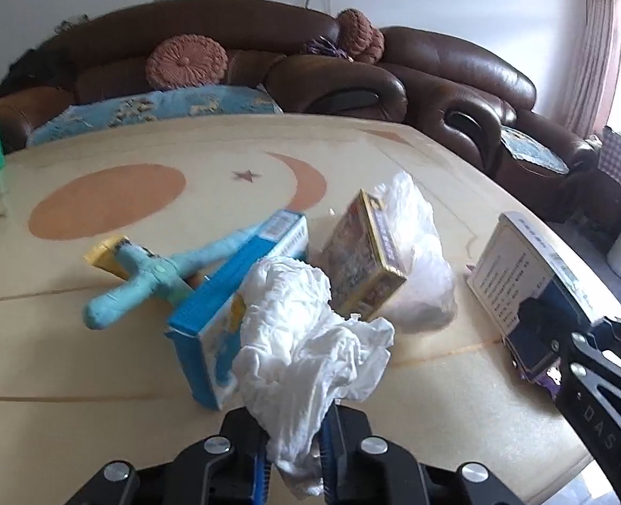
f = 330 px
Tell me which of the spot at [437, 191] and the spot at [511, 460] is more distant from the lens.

the spot at [437, 191]

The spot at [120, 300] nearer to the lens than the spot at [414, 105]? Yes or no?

yes

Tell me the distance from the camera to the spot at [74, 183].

about 14 in

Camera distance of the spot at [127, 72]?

about 48 in

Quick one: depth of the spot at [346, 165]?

about 19 in

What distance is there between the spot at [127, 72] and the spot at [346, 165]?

about 55 in

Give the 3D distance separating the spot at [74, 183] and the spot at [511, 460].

about 22 in

